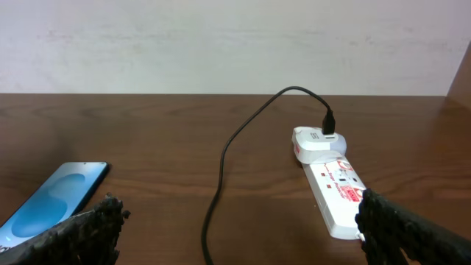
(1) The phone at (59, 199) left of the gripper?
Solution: yep
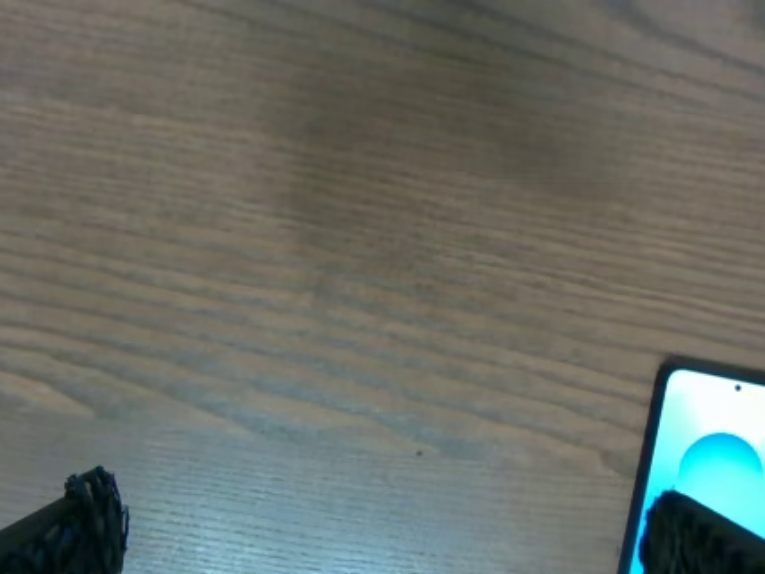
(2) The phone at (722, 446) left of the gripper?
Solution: nope
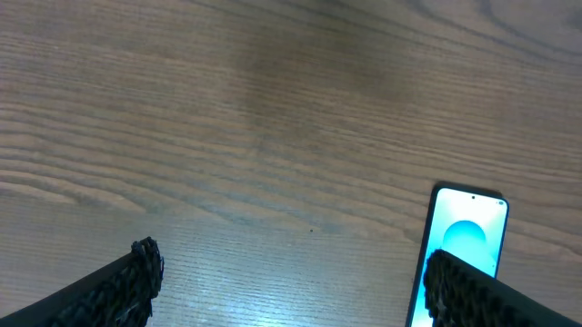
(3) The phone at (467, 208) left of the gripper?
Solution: nope
